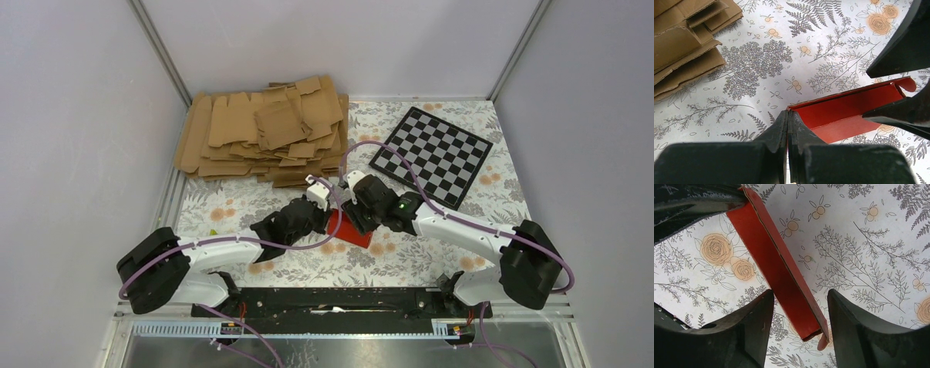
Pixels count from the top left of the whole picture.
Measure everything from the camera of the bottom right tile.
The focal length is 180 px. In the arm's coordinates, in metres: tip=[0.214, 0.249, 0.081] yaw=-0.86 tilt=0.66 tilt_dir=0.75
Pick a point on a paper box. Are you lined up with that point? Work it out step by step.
Paper box: pixel (779, 272)
Going straight down, the gripper lands at: (800, 292)
Offset right in the picture ≈ -0.016 m
Offset up in the picture ≈ 0.019 m
Picture right, in the arm's axes = (cos(yaw), sin(yaw)) = (cos(-0.86), sin(-0.86)) = (0.652, -0.758)
Picture up, in the arm's axes = (-sin(yaw), cos(yaw)) = (0.758, 0.652)
Move = offset right × picture right + offset up × picture up = -0.016 × (0.652, -0.758) + 0.019 × (0.758, 0.652) = (0.004, 0.025) m
New position = tip + move = (0.214, 0.249) + (0.004, 0.025) = (0.218, 0.274) m
Distance to move = √(0.004² + 0.025²) = 0.025 m
Lined up (within 0.02 m)? 0.025 ≥ 0.02, so no
